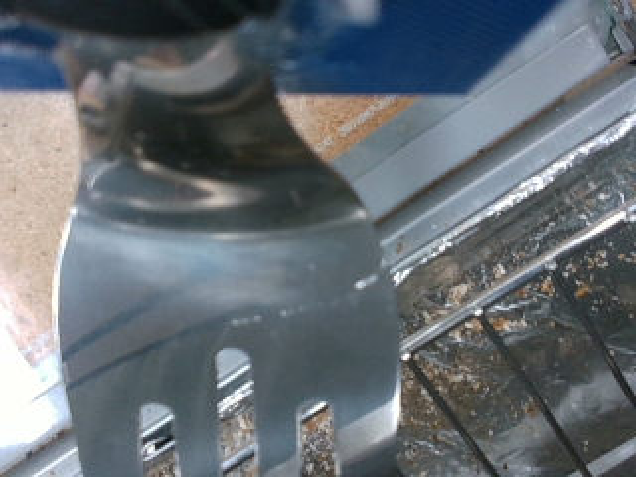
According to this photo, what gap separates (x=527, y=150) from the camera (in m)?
0.17

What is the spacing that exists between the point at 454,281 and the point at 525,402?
0.06 m

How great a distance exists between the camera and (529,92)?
17.8 cm

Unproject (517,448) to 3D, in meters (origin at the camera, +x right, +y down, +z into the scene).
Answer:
(0.069, 0.077, 0.223)

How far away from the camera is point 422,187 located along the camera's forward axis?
18.2 centimetres

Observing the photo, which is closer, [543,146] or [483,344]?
[543,146]

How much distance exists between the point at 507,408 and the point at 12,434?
0.592 ft

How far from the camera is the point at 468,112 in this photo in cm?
18.1

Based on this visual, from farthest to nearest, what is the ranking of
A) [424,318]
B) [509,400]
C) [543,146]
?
[509,400]
[424,318]
[543,146]

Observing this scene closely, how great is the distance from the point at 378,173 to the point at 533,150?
45 millimetres

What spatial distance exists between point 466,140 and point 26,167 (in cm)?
17.5

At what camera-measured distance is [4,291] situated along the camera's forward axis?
262mm

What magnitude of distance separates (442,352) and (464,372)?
0.01m

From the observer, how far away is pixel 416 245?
0.576ft

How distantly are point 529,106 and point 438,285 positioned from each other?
0.194 feet

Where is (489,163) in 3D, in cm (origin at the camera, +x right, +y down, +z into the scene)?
(4.6, -2.0, 17.3)

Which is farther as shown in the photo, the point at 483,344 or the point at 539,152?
the point at 483,344

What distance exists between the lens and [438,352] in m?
0.21

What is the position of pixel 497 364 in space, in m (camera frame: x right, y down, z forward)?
(0.059, 0.045, 0.211)

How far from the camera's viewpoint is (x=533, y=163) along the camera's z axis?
0.557 ft

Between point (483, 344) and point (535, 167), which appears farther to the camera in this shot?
point (483, 344)

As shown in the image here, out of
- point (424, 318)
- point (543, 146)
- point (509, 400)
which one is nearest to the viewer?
point (543, 146)

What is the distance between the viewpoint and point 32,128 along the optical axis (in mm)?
241
